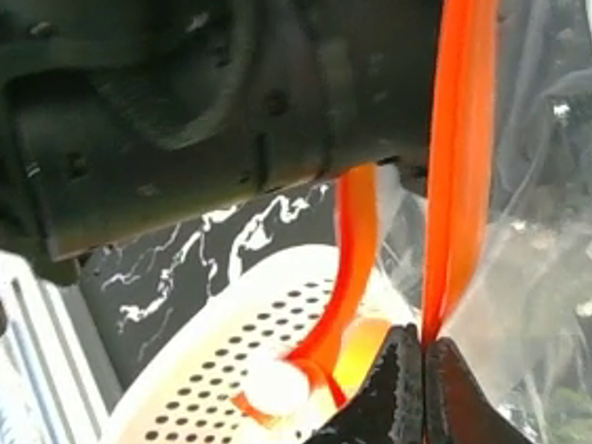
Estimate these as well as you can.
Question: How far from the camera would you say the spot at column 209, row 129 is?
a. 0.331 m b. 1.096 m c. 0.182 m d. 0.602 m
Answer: c. 0.182 m

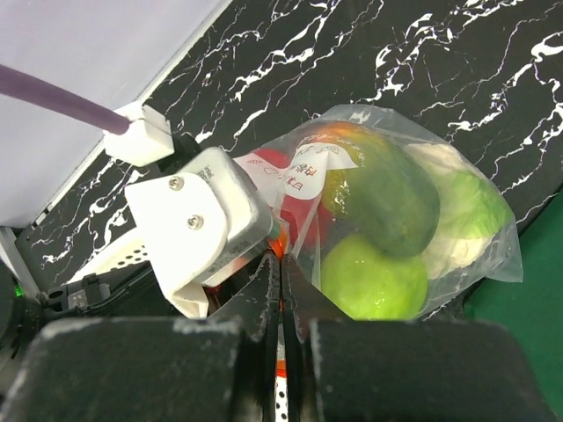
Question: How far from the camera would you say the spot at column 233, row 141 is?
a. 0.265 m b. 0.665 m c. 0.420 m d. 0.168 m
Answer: c. 0.420 m

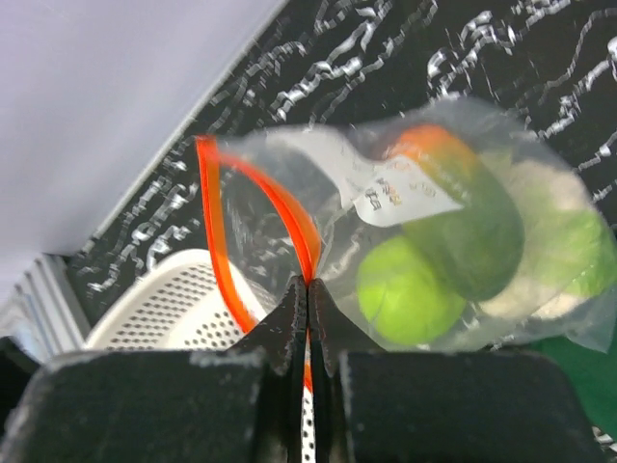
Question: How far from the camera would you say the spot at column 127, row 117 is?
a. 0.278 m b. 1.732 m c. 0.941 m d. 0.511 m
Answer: d. 0.511 m

